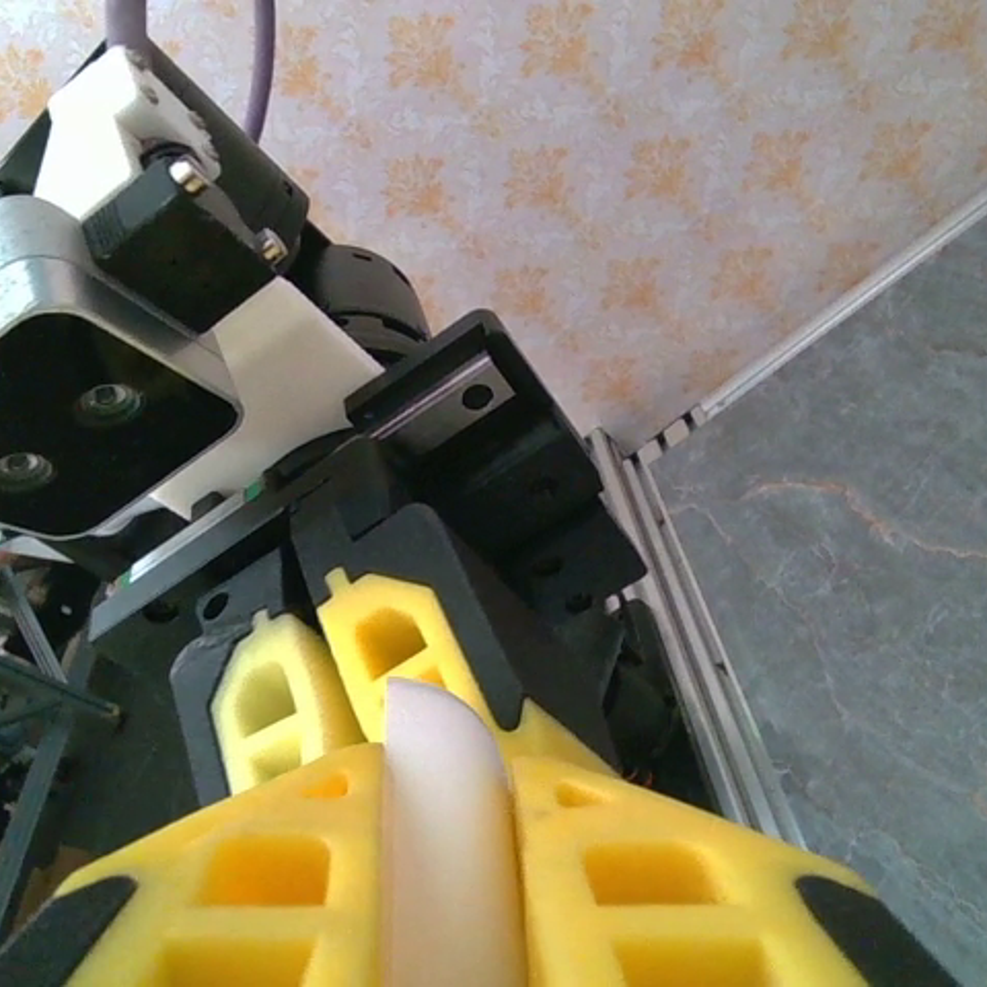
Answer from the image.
(1) please estimate depth for the lid near 445,792
[a] 0.048 meters
[b] 0.015 meters
[c] 0.027 meters
[d] 0.085 meters
Solution: d
(2) Sideways move to line up with the lid near 445,792, please.
Solution: left 0.002 meters
